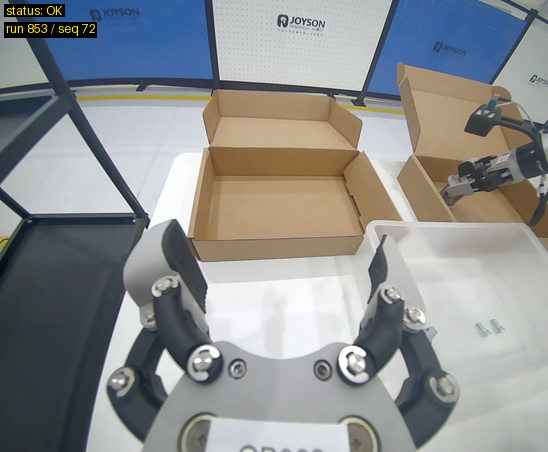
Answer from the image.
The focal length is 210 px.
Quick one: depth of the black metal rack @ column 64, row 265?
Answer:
481 mm
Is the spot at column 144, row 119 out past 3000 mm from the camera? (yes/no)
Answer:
no
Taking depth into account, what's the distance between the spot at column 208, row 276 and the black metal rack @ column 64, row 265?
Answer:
458 mm
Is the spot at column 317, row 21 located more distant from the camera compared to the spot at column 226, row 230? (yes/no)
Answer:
yes
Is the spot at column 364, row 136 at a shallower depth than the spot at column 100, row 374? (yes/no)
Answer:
no
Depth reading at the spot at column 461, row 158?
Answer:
452 mm
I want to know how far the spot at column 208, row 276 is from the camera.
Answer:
310 mm
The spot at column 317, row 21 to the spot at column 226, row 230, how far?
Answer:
1979 mm
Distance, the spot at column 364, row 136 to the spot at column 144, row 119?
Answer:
1828 mm
